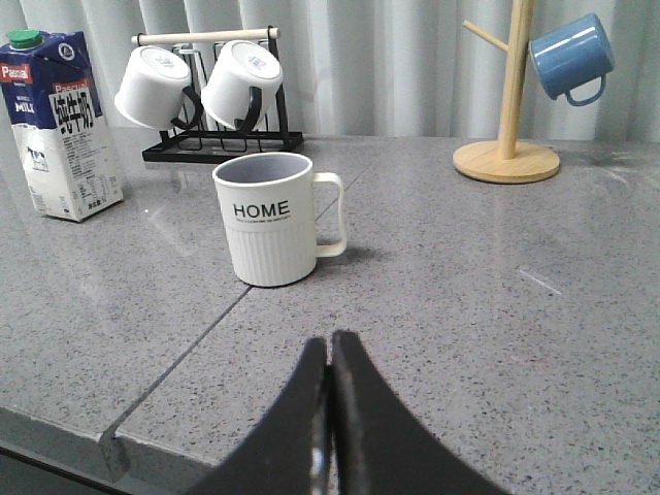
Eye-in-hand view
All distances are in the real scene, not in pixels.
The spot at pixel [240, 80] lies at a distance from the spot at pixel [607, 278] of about 47 cm.
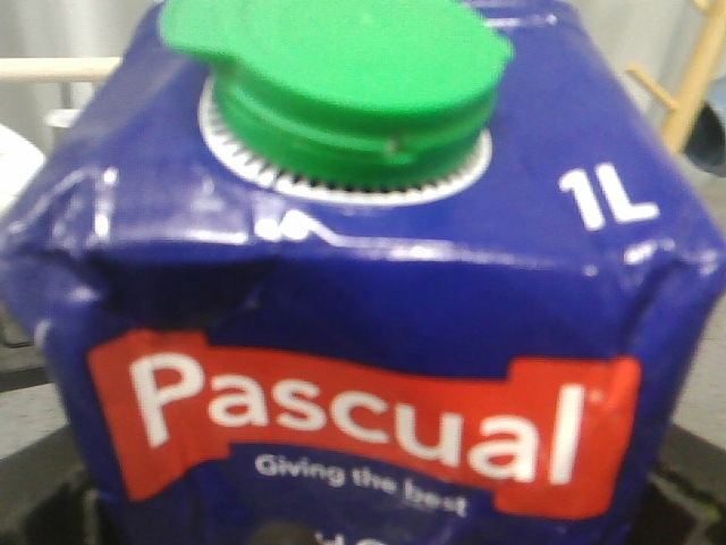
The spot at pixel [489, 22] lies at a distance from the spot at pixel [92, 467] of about 7 cm.
